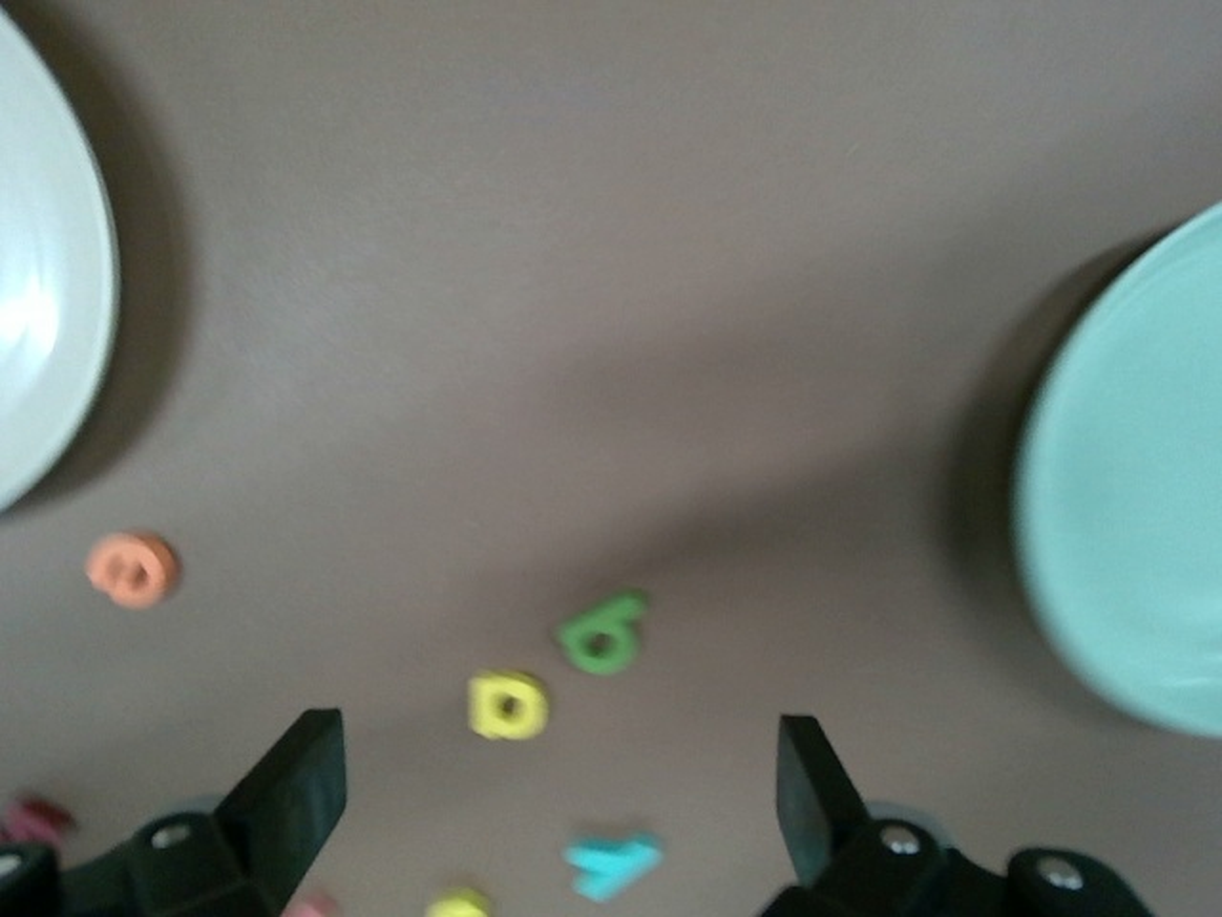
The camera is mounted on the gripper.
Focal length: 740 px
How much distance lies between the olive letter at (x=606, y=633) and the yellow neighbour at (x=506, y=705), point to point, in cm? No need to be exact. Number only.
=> 5
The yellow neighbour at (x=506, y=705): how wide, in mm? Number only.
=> 32
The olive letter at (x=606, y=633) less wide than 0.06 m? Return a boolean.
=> true
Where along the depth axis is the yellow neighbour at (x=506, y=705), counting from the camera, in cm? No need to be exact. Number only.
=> 29
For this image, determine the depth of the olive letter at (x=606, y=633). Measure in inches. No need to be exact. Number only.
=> 11
